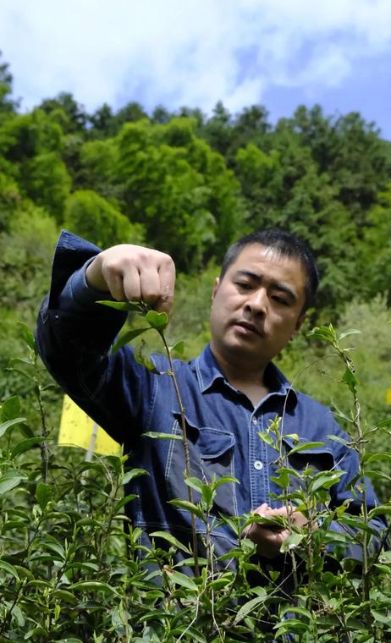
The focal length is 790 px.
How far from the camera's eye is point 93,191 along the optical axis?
37.2m

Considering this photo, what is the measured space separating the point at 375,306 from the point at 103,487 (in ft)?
72.6

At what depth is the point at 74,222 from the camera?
1285 inches

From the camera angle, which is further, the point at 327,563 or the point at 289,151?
the point at 289,151

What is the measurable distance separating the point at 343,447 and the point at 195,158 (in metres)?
43.7

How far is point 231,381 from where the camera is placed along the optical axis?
203cm

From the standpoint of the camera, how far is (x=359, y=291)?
32515 millimetres

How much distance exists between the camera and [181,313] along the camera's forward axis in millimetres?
21173

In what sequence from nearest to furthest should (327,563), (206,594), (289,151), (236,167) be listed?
(206,594)
(327,563)
(289,151)
(236,167)

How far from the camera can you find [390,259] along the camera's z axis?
111ft

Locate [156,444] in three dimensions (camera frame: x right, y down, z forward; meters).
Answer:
(-0.08, 0.26, 1.66)

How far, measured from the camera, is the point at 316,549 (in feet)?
3.00

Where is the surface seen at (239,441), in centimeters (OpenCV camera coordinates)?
(10, 27, 179)

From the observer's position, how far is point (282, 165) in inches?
1466

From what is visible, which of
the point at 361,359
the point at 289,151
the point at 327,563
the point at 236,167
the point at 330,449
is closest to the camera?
the point at 327,563

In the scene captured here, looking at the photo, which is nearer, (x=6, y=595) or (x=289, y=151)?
(x=6, y=595)

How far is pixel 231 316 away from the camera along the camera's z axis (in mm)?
1969

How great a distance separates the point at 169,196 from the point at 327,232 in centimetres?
953

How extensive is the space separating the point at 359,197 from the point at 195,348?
30.4m

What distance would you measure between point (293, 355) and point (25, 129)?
3030 centimetres

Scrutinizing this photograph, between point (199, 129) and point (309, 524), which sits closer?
point (309, 524)

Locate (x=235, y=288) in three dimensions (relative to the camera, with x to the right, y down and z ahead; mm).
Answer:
(102, -83, 2017)

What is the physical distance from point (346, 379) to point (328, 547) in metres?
0.61
